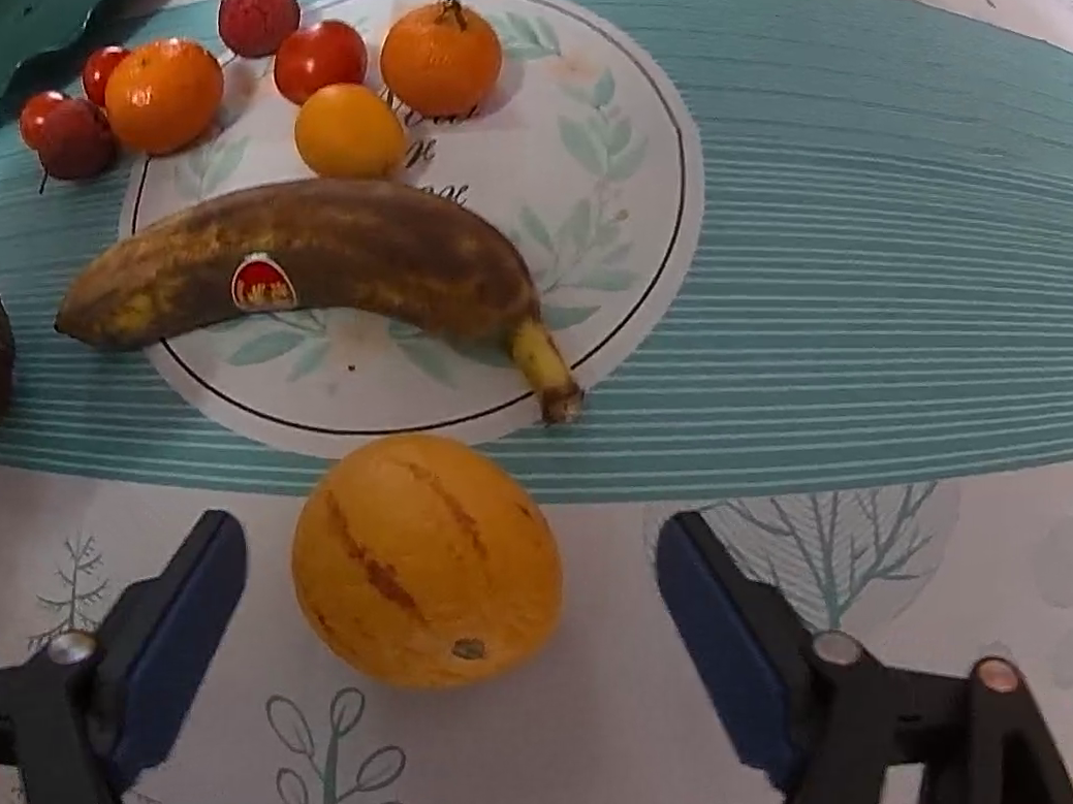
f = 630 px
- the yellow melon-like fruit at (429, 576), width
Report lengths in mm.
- 50 millimetres
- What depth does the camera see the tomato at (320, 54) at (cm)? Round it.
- 19 centimetres
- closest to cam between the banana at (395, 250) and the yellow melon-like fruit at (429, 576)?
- The yellow melon-like fruit
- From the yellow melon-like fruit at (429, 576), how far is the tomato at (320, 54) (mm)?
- 171 millimetres
